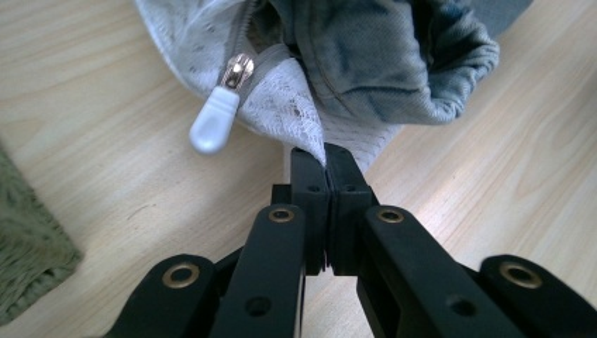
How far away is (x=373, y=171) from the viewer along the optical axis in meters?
0.156

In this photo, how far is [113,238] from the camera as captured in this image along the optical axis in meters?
0.121

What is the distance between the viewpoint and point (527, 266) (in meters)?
0.057

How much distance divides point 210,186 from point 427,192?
0.108 metres

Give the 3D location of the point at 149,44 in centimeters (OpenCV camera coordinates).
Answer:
(-7.6, -6.4, 15.6)

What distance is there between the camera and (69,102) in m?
0.137

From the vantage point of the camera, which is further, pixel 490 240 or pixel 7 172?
pixel 490 240

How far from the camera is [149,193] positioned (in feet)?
0.424

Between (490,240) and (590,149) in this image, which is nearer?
(490,240)

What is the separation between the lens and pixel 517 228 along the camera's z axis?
16.2 cm

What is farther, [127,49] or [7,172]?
[127,49]

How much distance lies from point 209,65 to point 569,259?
0.203m

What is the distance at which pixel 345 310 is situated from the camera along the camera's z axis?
13.1cm

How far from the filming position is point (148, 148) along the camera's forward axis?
13.6cm

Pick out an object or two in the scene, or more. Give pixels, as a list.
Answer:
- grey-blue garment [394, 57]

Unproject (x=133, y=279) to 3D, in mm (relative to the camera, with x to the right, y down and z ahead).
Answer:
(-64, 43, 118)

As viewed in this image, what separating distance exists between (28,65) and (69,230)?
0.082 meters

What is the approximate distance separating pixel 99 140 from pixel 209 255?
0.071 m
